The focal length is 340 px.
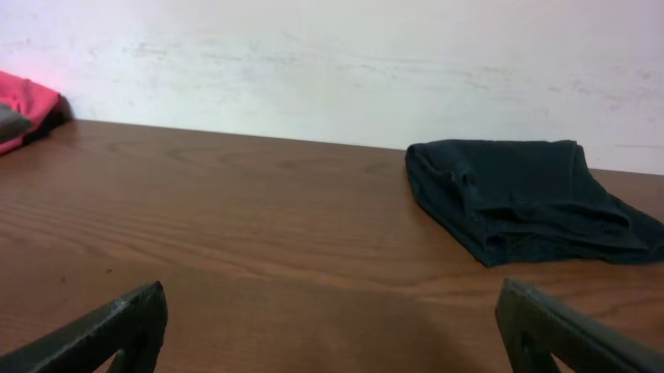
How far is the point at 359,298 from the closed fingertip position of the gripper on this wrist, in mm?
233

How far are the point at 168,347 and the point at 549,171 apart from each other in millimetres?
502

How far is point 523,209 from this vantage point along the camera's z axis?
0.379 m

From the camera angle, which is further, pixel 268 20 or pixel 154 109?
pixel 154 109

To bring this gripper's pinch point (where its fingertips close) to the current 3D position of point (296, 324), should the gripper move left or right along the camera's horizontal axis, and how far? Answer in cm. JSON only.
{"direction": "left", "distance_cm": 2.8}

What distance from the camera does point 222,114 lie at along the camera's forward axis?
0.629 metres

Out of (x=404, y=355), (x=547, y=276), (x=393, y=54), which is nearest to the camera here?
(x=404, y=355)

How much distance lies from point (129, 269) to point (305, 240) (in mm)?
180

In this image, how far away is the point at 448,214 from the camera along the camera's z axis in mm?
400

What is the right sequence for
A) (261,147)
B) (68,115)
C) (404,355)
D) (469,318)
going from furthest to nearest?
(68,115) > (261,147) > (469,318) > (404,355)

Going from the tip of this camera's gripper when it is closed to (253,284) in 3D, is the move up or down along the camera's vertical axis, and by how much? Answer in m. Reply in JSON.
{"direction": "down", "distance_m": 0.061}

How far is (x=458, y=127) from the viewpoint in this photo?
1.895 ft

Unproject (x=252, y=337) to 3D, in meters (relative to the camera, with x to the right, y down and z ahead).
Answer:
(-0.062, 0.125, 0.274)

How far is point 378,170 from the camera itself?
21.33 inches

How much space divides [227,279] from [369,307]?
0.456 feet

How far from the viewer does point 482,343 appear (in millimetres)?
279

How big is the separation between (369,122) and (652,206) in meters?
0.432

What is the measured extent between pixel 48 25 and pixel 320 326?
70.6cm

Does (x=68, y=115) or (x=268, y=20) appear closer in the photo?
(x=268, y=20)

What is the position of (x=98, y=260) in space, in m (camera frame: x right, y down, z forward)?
(-0.235, 0.077, 0.340)

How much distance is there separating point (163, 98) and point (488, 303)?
24.47 inches

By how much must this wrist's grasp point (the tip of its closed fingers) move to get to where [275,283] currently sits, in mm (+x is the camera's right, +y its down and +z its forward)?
(-52, 61, 232)

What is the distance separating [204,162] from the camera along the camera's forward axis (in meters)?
0.539

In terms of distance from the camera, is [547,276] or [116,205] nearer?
[547,276]

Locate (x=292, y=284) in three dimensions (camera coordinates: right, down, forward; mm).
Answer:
(-36, 96, 326)

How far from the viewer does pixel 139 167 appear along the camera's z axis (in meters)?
0.511

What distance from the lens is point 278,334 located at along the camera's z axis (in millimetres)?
278
